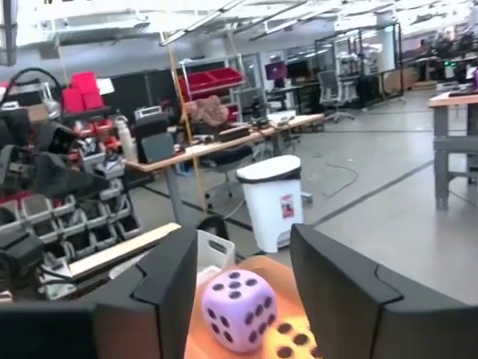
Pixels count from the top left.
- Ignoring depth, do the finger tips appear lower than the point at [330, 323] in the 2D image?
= no
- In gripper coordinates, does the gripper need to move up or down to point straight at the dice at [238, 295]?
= down
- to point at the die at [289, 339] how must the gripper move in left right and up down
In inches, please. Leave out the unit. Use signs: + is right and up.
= (2.7, -8.5)
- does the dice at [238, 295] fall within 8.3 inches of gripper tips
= no
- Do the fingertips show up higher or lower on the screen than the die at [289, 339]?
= higher
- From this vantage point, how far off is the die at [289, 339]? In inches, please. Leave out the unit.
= 13.2
